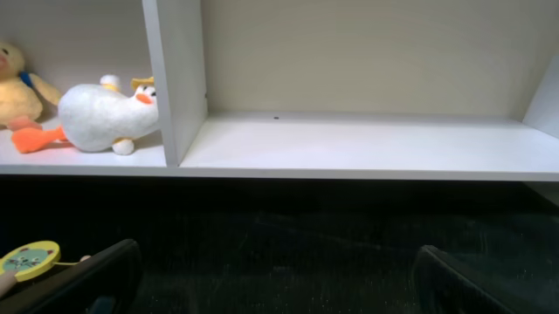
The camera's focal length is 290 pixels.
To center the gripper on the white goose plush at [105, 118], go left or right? left
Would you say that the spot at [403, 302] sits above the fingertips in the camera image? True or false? false
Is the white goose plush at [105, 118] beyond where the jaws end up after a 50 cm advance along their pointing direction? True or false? false
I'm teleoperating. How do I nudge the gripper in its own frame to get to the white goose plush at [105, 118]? left 19.9 cm, down 3.7 cm, forward 22.8 cm
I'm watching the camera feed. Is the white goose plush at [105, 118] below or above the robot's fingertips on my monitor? above
